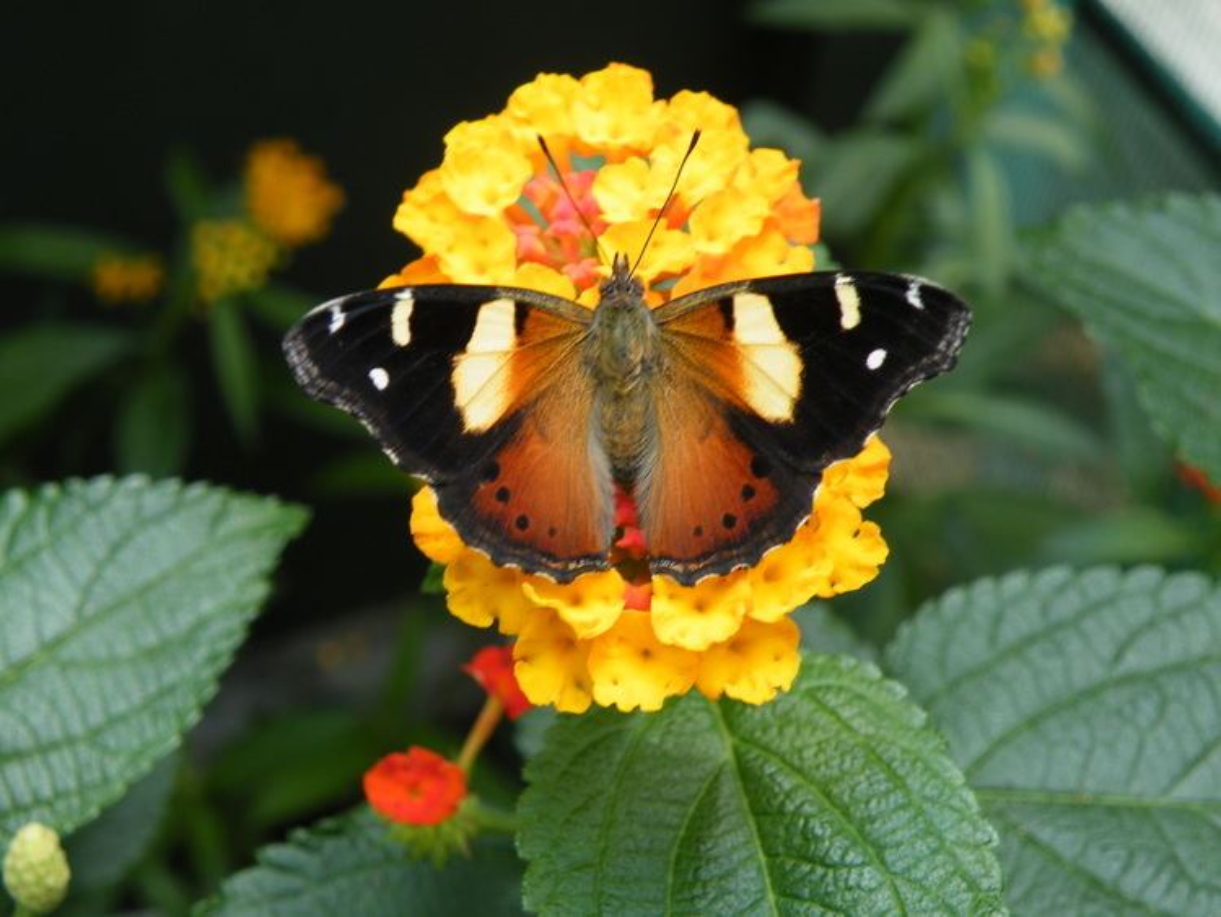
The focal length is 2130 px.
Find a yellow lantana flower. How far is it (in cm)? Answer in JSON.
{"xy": [686, 254], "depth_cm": 16.5}
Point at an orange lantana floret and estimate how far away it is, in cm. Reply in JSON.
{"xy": [415, 787], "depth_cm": 17.1}
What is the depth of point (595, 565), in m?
0.15
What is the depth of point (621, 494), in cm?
16.8
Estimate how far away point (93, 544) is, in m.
0.17
